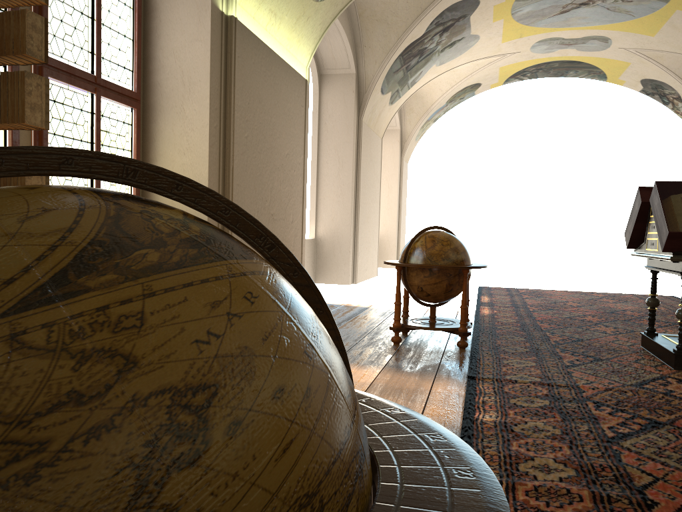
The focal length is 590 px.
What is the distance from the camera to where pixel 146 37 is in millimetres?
7202

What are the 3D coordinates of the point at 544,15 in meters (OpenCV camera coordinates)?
(5.58, -6.92, 16.19)

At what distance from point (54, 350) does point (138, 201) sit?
30cm

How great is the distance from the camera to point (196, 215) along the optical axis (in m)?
7.17

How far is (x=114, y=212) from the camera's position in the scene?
0.72 metres

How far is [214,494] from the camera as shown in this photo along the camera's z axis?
55cm

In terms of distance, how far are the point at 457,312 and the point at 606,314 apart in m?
2.67

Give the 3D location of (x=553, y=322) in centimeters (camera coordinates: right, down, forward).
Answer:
(331, 85, 922)

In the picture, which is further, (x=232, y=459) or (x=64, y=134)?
(x=64, y=134)

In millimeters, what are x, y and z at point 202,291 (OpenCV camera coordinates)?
(-156, 26, 665)

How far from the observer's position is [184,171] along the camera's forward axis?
23.5 feet

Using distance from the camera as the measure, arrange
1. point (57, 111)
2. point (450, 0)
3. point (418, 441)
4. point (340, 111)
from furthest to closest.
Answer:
point (340, 111)
point (450, 0)
point (57, 111)
point (418, 441)

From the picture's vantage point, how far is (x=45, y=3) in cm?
310

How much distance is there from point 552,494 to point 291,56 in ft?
26.9

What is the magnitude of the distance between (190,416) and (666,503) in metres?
3.13

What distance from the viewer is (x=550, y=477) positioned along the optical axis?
10.6 ft

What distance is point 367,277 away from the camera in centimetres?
1668

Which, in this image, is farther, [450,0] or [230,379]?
[450,0]

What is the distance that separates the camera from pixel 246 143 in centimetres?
794

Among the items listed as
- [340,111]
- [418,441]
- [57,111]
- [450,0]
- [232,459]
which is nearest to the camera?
[232,459]

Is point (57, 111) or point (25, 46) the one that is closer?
point (25, 46)

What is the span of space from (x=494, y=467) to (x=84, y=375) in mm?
3198

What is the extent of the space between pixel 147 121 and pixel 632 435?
6.18m
